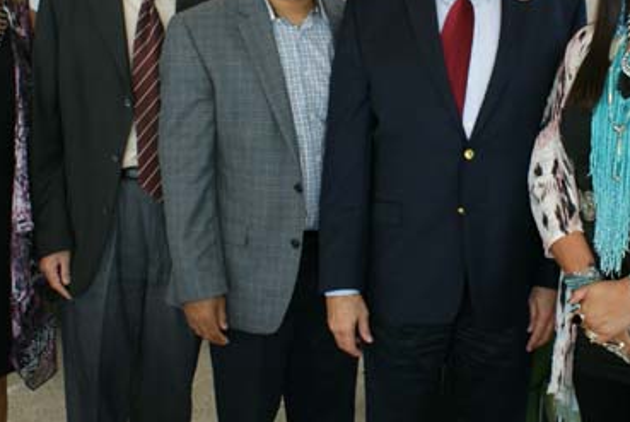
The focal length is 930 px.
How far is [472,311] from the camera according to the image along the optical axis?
2.23 meters

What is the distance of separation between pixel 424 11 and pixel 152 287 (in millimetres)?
1094

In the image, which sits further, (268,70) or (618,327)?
(268,70)

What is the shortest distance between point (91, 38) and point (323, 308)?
95 centimetres

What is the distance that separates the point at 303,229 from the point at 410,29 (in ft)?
1.86

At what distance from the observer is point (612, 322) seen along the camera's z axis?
6.22 feet

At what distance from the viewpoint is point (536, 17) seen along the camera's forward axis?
2.19m

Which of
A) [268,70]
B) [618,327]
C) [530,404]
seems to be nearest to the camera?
[618,327]

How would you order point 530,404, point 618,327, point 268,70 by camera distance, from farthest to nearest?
point 530,404 > point 268,70 > point 618,327

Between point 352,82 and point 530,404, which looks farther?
point 530,404

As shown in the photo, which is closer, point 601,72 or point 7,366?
point 601,72

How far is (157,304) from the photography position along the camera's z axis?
8.85ft

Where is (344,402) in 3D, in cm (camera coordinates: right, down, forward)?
(8, 52, 261)

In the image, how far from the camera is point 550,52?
7.12ft

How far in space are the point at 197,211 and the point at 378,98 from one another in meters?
0.54

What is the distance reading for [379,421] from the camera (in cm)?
236

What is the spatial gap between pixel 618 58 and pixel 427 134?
0.47 meters

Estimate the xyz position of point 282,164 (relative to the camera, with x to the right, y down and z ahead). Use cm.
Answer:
(-8, -12, 236)

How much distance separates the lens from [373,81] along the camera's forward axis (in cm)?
221

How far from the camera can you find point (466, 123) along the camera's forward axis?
215 centimetres

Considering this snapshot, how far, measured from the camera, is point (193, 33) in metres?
2.37

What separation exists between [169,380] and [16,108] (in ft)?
2.84

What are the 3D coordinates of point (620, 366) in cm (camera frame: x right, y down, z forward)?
(65, 33, 197)
